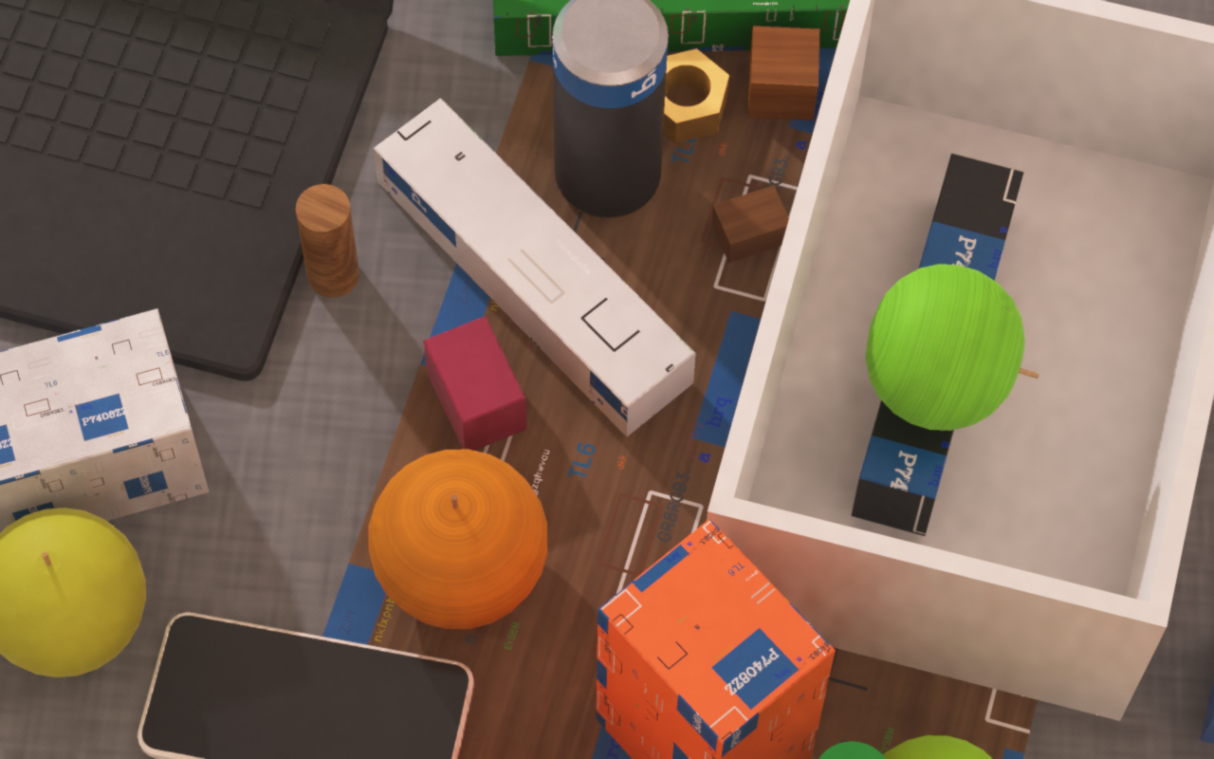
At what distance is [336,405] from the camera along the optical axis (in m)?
1.44

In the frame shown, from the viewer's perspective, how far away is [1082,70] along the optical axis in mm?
1437

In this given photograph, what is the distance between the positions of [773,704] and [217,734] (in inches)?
10.89

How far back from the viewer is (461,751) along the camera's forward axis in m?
1.36

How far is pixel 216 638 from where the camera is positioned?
137.5 centimetres

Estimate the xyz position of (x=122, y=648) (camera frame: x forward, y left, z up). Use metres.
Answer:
(1.356, 0.220, -0.122)

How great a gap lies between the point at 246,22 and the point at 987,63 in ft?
1.23

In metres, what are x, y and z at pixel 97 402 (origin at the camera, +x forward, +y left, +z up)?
(1.356, 0.231, -0.011)

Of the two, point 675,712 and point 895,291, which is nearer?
point 675,712

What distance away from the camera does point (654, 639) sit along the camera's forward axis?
48.69 inches

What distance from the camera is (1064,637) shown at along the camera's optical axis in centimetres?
130.1

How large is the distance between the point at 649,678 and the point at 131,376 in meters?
0.29

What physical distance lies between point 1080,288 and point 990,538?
14.2 cm

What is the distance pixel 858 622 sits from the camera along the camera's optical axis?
1350 mm

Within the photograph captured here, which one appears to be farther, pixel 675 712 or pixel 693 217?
pixel 693 217

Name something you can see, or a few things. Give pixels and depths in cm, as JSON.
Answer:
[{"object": "box", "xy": [708, 660], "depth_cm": 123.3}, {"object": "cube", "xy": [783, 73], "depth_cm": 148.0}]

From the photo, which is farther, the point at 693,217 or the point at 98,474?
the point at 693,217

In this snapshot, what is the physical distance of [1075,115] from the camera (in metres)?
1.47
